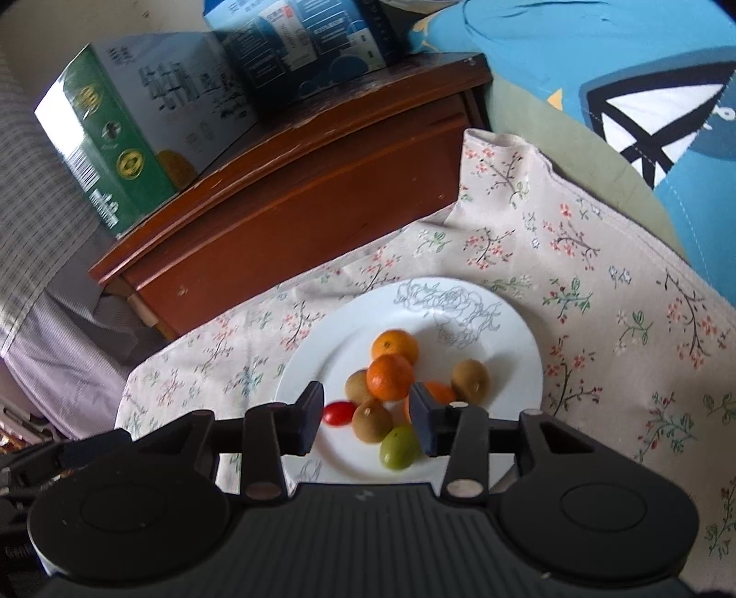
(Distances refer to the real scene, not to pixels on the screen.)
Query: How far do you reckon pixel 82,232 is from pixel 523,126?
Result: It comes to 74.2 centimetres.
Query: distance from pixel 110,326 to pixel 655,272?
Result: About 72.1 centimetres apart.
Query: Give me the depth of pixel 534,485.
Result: That's 5.5 centimetres.
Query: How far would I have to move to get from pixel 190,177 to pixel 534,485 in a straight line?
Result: Straight line: 36.8 centimetres.
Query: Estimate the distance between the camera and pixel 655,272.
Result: I'd say 13.9 centimetres.
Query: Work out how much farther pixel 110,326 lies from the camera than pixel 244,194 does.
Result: 18.8 centimetres more distance.
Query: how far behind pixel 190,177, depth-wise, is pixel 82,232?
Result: I'd say 19.5 centimetres.
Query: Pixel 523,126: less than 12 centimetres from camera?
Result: No.
